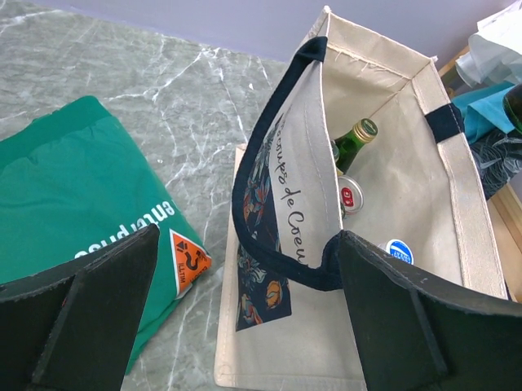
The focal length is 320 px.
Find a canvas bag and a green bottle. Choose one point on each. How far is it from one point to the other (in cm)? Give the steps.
Canvas bag: pixel (285, 334), depth: about 27.1 cm
Green bottle: pixel (363, 132), depth: about 37.5 cm
Difference across the image: about 21.8 cm
Depth difference = 37.5 - 27.1 = 10.4 cm
Distance = sqrt(difference across the image^2 + depth difference^2) = sqrt(21.8^2 + 10.4^2) = 24.2 cm
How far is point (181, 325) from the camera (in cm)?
37.0
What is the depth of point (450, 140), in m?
0.321
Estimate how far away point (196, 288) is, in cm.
39.7
